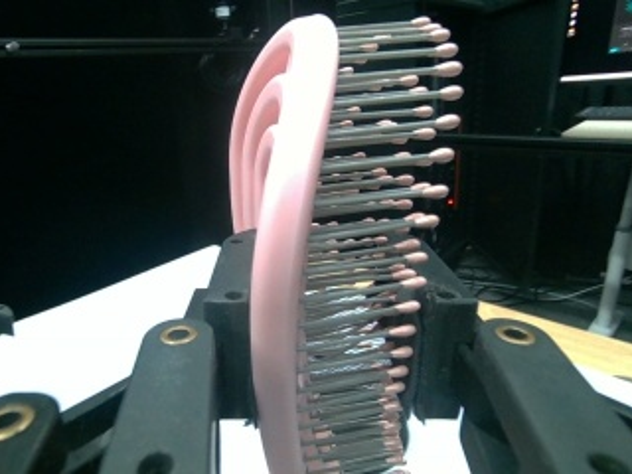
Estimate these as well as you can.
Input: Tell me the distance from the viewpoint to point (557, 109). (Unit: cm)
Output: Close to 140.6 cm.
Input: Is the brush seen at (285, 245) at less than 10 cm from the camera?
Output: yes
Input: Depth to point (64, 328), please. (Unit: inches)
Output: Point (64, 328) sits about 18.2 in away.
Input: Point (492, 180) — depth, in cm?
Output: I'd say 183.3 cm.
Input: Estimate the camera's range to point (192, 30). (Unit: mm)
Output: 1237 mm from the camera.
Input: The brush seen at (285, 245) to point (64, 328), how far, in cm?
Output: Approximately 50.0 cm.
